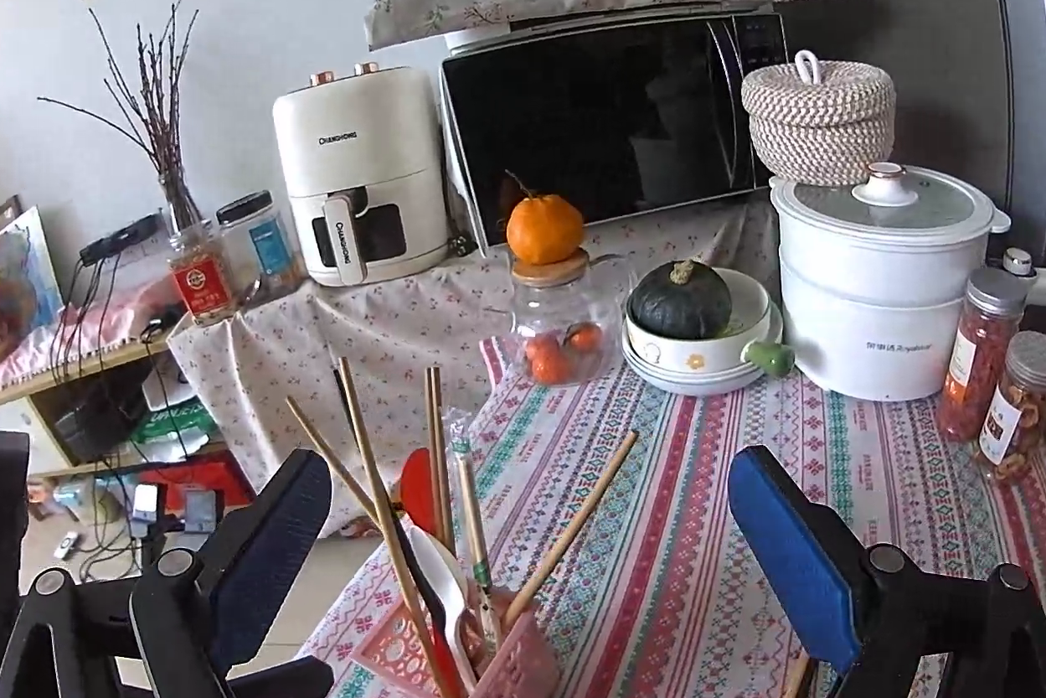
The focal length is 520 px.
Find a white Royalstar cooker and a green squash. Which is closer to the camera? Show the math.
White Royalstar cooker: at (879, 259), depth ≈ 33.4 cm
Green squash: at (684, 300), depth ≈ 46.9 cm
Comparison: 33.4 < 46.9
Closer to the camera: white Royalstar cooker
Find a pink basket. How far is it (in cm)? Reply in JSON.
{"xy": [517, 686], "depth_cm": 21.8}
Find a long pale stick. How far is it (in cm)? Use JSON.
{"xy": [535, 580], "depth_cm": 21.5}
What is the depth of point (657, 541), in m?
0.35
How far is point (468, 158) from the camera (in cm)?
58.2
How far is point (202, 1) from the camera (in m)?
0.68
